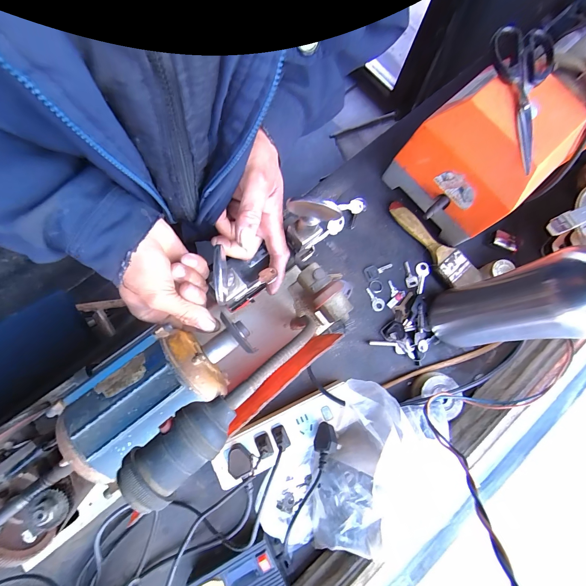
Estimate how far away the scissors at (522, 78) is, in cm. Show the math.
Opposite edges: (501, 27), (527, 175)
True span across the view ≈ 18.7 cm
Apparent span = √((527 - 501)² + (175 - 27)²) = 150 px
Focal length ≈ 300 px
Depth = focal length · true span / apparent span = 300 · 18.7 / 150 = 37.4 cm
